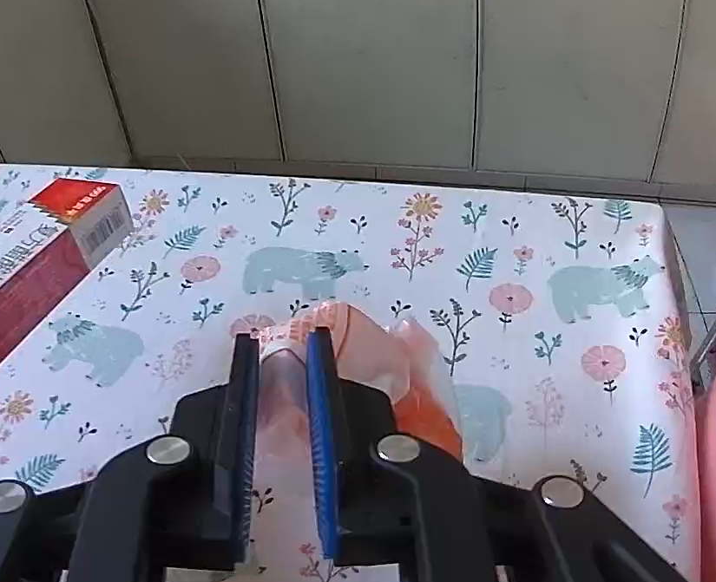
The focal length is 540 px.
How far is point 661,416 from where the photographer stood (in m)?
0.209

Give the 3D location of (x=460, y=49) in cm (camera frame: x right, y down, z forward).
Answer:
(19.5, -42.4, 87.9)

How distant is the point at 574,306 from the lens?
265 mm

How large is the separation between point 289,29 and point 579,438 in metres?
0.898

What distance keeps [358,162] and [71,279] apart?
95.2cm

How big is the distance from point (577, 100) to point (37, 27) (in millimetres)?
1027

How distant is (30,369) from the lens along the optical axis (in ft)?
0.813

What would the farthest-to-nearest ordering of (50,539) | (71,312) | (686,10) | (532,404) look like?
(686,10) → (71,312) → (532,404) → (50,539)

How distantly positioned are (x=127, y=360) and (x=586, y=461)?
223 millimetres

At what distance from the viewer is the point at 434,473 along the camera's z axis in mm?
78

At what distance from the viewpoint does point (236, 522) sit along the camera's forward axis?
0.234 ft

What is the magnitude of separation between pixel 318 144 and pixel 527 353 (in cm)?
90.7

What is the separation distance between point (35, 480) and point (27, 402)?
0.048 metres

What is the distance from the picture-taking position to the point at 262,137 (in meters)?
1.083

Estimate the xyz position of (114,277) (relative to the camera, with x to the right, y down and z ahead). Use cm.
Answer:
(-14.4, -0.6, 29.6)

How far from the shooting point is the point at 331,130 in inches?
41.28

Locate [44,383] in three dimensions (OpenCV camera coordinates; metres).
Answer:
(-0.160, 0.054, 0.242)

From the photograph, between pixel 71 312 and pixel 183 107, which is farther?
pixel 183 107

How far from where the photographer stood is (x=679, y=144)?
36.64 inches

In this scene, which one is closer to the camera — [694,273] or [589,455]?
[589,455]

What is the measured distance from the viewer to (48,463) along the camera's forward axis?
0.211 metres

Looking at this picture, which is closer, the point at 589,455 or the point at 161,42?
the point at 589,455

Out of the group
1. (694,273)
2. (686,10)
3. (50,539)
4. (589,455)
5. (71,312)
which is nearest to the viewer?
(50,539)
